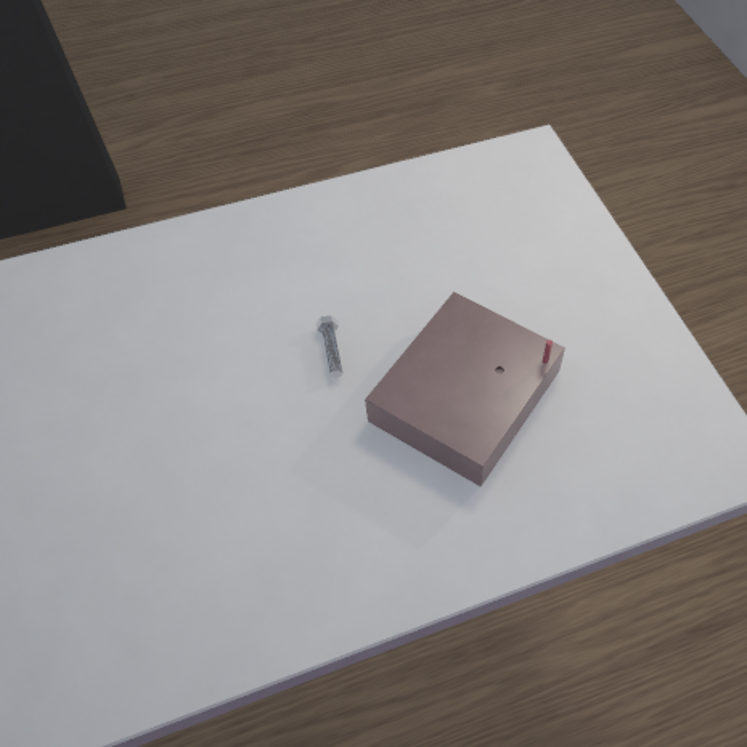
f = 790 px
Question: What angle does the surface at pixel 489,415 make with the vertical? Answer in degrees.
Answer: 90°

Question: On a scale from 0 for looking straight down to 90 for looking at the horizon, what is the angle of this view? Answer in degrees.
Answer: 34°

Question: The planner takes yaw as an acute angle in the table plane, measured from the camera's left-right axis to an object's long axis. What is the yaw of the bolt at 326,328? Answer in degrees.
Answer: 80°

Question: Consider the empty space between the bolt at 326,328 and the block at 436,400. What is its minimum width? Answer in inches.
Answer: 1.8 inches

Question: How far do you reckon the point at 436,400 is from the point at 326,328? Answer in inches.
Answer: 5.7 inches

